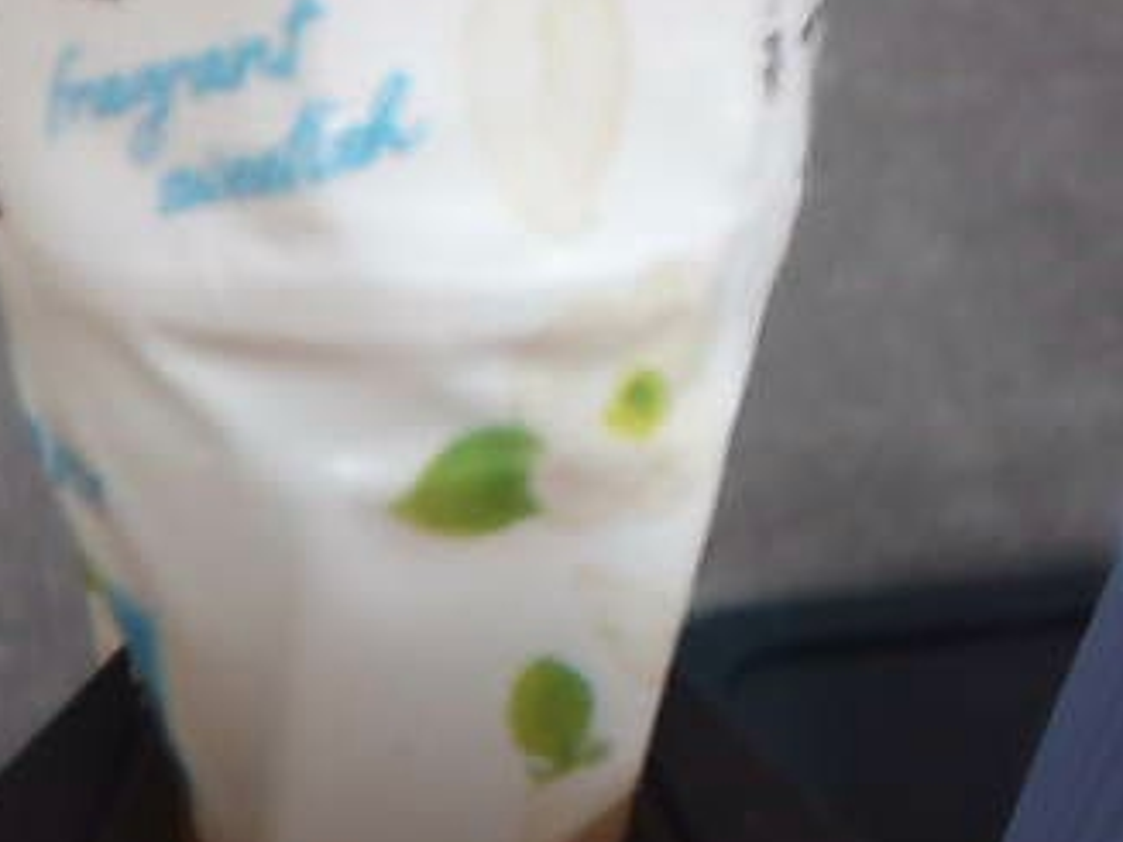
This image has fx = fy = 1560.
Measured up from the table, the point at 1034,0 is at 0 mm.
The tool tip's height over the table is 135 mm.
